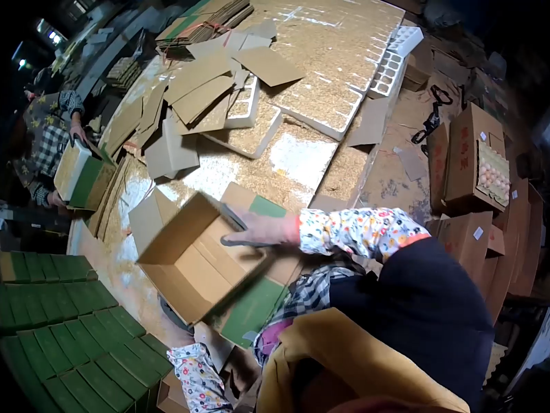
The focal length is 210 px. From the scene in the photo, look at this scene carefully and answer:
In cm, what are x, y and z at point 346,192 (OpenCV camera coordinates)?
(26.8, -5.3, 76.1)

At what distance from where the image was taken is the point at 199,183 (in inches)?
27.72

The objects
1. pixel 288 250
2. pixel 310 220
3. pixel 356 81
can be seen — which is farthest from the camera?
pixel 356 81

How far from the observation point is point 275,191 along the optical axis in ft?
2.149

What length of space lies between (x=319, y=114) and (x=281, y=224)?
42.4 centimetres

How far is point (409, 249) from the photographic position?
22.6 centimetres

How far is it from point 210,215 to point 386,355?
0.515 m

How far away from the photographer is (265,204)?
22.56 inches

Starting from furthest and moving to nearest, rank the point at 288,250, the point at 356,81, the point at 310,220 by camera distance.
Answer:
the point at 356,81
the point at 288,250
the point at 310,220

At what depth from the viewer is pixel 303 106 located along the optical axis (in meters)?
0.616

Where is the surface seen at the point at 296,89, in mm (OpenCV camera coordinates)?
(64, -396, 631)

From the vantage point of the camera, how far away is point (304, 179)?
2.149 feet

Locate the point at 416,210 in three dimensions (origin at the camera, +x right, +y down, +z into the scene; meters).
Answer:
(1.004, 0.024, 1.266)

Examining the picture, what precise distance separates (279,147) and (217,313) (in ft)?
1.816

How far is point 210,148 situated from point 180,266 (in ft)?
1.342

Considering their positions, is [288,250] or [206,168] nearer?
[288,250]

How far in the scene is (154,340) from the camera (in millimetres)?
632

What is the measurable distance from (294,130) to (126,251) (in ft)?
2.662

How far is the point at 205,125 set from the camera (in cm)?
55.4

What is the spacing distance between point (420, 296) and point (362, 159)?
2.251 feet

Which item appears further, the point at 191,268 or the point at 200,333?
the point at 200,333

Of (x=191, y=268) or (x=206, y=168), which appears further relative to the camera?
(x=206, y=168)

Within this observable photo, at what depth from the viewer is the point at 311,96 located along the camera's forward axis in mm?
615
